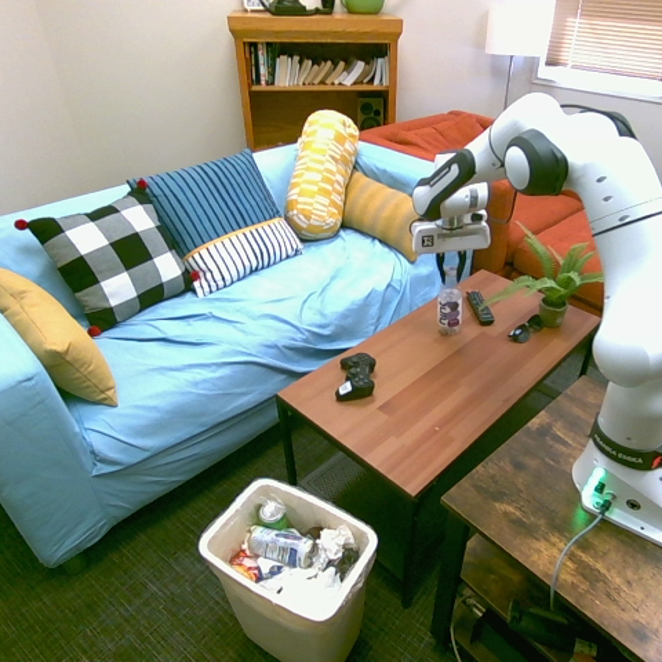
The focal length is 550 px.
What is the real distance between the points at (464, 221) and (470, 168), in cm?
30.3
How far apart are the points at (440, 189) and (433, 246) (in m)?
0.266
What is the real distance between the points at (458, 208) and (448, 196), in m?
0.091
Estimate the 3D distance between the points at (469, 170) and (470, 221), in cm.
30.9
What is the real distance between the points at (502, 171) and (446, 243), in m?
0.382
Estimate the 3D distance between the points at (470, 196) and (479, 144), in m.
0.187
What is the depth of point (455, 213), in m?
1.228
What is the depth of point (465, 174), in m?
1.060
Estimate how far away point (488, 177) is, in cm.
105.1
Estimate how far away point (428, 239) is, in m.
1.387
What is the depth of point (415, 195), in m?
1.225
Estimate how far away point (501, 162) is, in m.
1.008
